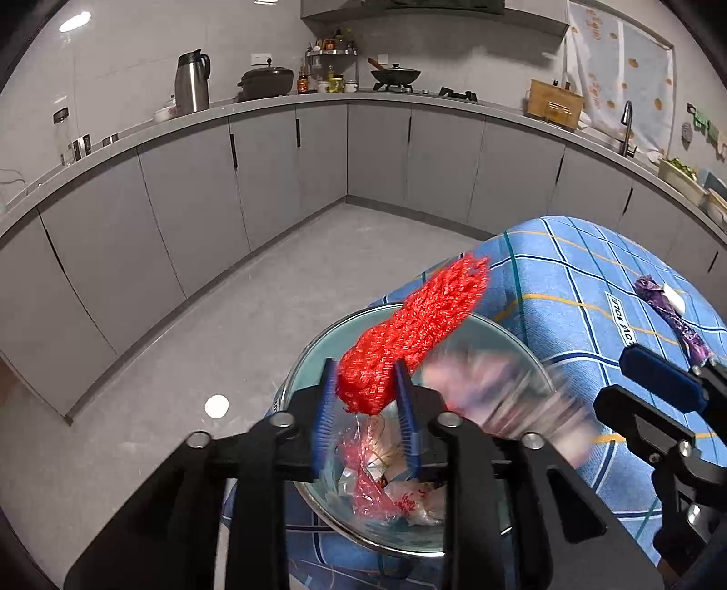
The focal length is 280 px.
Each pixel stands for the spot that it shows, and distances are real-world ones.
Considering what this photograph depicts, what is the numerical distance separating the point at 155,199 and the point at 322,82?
138.5 cm

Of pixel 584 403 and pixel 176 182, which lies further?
pixel 176 182

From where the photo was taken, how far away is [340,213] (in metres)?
1.746

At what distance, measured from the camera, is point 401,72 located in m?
1.280

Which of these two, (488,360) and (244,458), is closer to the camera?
(244,458)

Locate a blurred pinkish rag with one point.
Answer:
[495, 386]

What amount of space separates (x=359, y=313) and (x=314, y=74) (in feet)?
7.208

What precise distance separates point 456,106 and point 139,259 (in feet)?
5.055

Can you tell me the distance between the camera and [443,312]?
0.140 metres

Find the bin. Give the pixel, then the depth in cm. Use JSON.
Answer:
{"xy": [312, 358], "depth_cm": 22.1}

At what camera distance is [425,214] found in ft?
5.331

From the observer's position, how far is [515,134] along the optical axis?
41.54 inches

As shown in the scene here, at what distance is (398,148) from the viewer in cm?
143.6

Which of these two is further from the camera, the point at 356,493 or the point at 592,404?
the point at 356,493

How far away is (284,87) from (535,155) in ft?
4.427

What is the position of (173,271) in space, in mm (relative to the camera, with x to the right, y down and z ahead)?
(-739, -105, 906)

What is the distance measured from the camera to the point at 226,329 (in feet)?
3.322

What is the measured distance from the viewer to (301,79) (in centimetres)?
154.8

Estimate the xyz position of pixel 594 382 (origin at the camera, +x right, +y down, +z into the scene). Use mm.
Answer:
(191, 69, 166)
